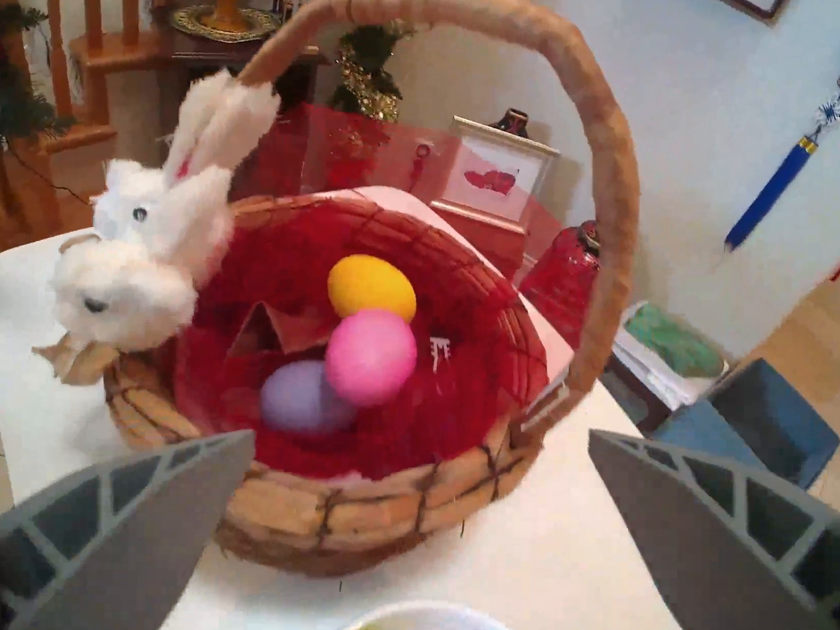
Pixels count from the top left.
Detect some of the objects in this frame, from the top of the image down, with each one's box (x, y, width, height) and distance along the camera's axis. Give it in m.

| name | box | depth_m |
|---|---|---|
| white plush bunny | [51, 72, 228, 289] | 0.200 |
| yellow egg | [328, 254, 89, 68] | 0.258 |
| pink egg | [325, 309, 92, 98] | 0.212 |
| blue plastic bin | [654, 359, 185, 131] | 1.376 |
| purple egg | [260, 360, 96, 76] | 0.235 |

